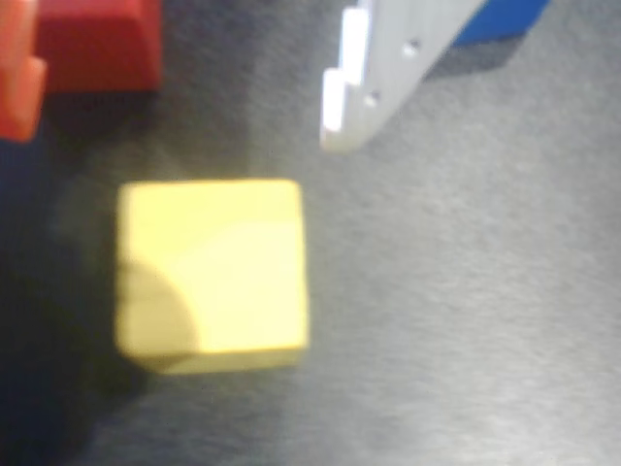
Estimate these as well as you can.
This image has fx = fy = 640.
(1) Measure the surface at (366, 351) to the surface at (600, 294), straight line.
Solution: 63mm
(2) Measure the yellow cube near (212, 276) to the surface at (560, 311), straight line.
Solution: 89mm
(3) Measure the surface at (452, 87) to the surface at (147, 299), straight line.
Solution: 98mm
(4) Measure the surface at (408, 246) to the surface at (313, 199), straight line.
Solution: 25mm
